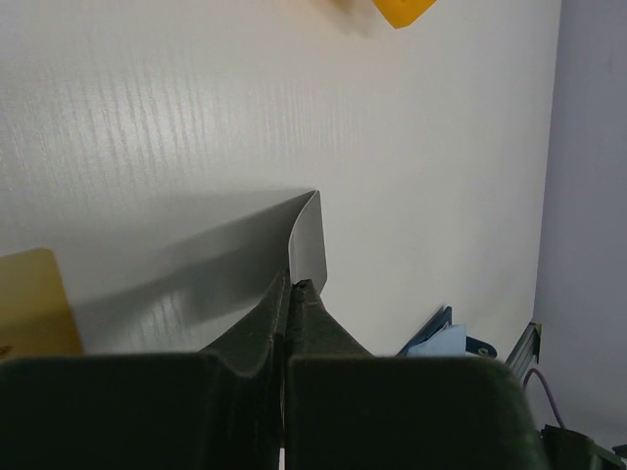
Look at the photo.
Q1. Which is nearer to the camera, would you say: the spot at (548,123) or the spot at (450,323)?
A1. spot at (450,323)

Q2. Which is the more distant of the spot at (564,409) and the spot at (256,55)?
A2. spot at (564,409)

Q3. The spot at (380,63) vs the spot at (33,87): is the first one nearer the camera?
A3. no

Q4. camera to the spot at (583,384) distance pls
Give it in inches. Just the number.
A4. 29.6

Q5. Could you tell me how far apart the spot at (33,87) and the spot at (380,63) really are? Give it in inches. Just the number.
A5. 7.6

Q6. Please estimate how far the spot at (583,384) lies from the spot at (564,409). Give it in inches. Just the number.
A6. 3.0

